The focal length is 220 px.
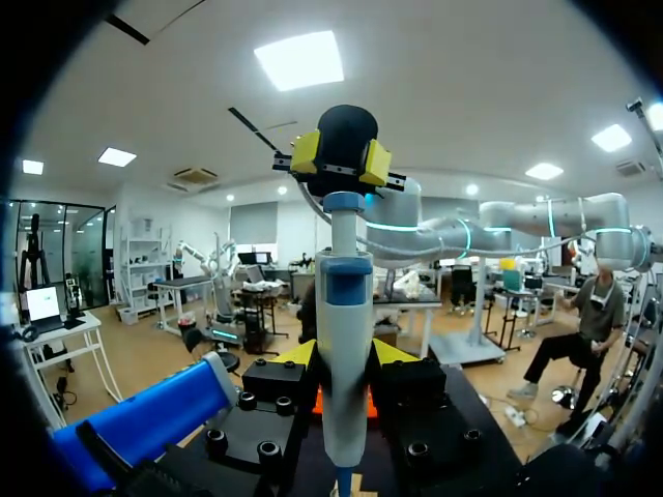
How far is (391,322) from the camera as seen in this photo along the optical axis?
8.650ft

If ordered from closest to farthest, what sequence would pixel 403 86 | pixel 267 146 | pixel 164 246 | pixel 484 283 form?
pixel 403 86
pixel 484 283
pixel 267 146
pixel 164 246

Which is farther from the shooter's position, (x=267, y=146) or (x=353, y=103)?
(x=267, y=146)

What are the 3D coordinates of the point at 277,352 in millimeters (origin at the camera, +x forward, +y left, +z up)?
(2308, 751, -1077)

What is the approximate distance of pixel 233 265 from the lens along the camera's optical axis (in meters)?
2.96

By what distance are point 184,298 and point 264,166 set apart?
3536 millimetres

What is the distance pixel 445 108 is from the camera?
1.69 m

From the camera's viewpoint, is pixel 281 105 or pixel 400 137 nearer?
pixel 281 105

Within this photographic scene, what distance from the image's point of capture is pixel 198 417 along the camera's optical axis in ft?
0.55

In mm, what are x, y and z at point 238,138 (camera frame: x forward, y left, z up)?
(2262, 1312, 1542)

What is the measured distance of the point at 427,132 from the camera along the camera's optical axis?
88.58 inches

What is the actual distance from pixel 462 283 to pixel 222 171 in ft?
15.75

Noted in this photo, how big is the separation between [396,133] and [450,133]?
0.70 metres

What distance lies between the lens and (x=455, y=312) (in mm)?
3808

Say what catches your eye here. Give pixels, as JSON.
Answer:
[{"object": "pipette", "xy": [344, 281]}]

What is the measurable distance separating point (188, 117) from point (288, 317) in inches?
134.77

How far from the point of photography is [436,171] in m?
3.42

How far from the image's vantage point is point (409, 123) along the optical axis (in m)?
2.11
